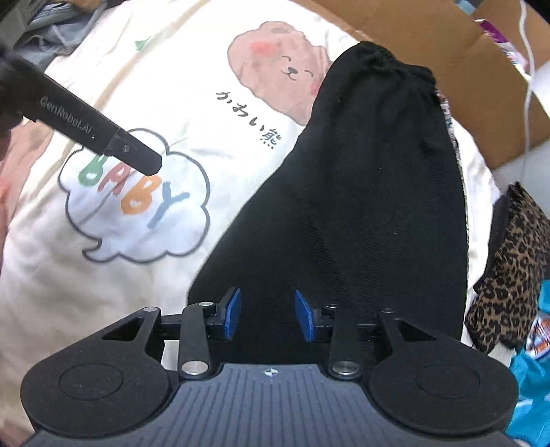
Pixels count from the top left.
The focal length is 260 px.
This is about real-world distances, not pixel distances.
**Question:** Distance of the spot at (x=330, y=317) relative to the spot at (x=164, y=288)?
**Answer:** 7.0 in

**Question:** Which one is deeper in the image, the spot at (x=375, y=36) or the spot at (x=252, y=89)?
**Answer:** The spot at (x=375, y=36), by depth.

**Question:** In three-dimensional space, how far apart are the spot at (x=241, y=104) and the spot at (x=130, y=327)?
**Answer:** The distance is about 11.8 in.

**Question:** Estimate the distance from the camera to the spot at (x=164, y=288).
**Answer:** Looks like 8.6 in.

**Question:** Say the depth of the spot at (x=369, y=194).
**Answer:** 11.2 in.

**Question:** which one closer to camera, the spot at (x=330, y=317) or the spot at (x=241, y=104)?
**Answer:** The spot at (x=330, y=317) is nearer.

